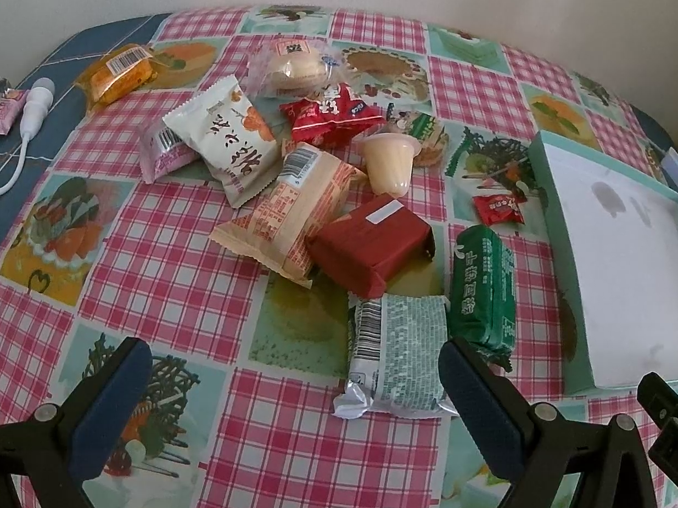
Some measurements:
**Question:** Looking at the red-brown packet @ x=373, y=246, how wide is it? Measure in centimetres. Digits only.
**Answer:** 4.3

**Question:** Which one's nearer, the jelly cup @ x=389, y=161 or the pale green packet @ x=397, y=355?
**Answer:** pale green packet

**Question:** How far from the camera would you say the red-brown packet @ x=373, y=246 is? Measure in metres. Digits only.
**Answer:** 0.174

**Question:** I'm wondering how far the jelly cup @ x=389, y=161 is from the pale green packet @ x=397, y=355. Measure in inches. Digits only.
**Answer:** 5.0

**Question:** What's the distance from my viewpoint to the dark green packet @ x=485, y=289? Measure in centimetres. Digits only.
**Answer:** 15.6

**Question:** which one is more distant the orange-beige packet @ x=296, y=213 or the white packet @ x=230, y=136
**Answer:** white packet

